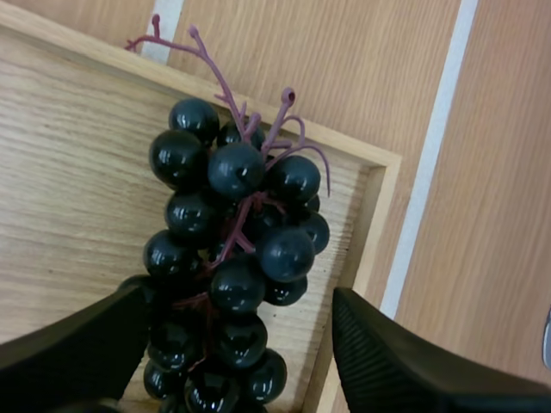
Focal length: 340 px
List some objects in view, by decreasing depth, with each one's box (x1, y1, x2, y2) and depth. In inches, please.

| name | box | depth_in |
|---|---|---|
| wooden tray | [0, 2, 400, 413] | 5.8 |
| black grape bunch | [123, 15, 330, 413] | 5.4 |

